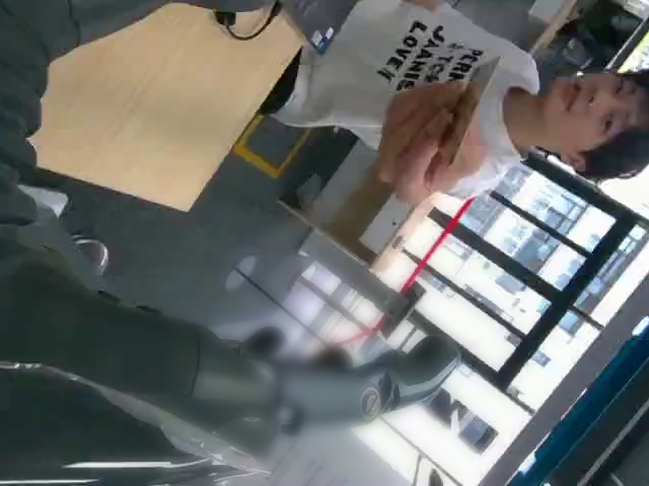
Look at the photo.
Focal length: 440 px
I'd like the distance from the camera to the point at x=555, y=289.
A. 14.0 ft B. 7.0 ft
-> A. 14.0 ft
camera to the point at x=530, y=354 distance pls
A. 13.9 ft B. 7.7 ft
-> A. 13.9 ft
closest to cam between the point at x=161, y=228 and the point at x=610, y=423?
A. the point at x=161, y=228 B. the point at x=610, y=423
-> A. the point at x=161, y=228
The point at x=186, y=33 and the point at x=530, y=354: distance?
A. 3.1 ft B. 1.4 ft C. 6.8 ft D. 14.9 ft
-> D. 14.9 ft
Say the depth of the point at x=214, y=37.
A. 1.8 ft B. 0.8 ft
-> A. 1.8 ft
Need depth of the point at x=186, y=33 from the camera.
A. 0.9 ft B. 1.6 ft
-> B. 1.6 ft
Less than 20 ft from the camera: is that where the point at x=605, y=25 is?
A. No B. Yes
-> B. Yes
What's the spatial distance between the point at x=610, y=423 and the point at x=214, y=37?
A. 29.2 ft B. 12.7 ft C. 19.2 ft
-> B. 12.7 ft
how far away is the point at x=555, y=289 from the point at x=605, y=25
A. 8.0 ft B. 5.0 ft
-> A. 8.0 ft
